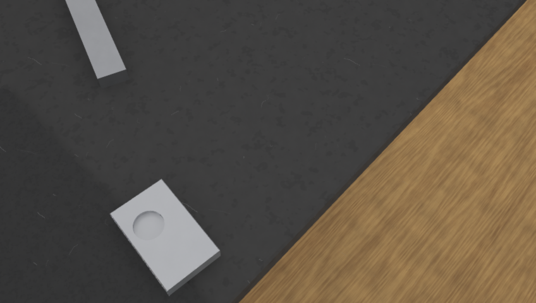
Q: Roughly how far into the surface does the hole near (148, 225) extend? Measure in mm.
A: 4
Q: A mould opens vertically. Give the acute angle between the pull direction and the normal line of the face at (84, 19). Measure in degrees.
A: 0
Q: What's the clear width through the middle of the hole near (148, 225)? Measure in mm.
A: 21
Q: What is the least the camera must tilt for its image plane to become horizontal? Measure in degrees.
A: 30
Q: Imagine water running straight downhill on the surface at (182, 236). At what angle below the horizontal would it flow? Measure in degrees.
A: 0
